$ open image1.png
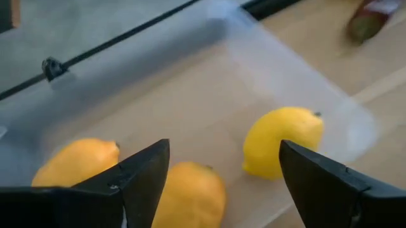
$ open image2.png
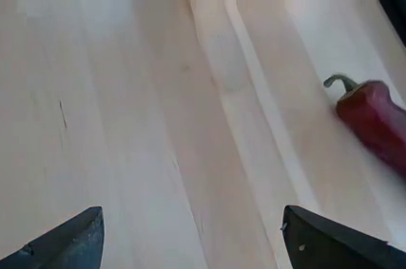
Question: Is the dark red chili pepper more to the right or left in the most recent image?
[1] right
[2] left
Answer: 1

